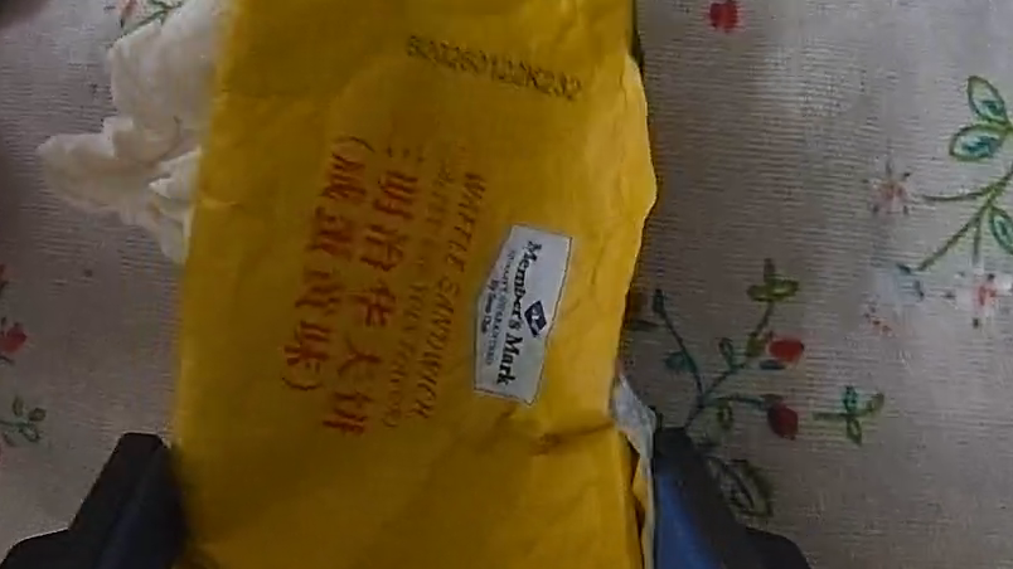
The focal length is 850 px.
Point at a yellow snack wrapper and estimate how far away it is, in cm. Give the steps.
Position in the image: (423, 258)
Opposite edges: (179, 284), (628, 291)
Size in the image = sqrt((628 - 179)^2 + (291 - 284)^2) = 449 px
Physical size ≈ 5.8 cm
Distance = focal length * physical size / size in the image = 850 * 5.8 / 449 = 11.0 cm
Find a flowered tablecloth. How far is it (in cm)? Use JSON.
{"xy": [972, 57], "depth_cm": 11.5}
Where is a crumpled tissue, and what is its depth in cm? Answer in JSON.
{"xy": [153, 132], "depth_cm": 12.5}
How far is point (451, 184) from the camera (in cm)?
10.9
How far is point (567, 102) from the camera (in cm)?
10.9
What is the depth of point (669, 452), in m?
0.100
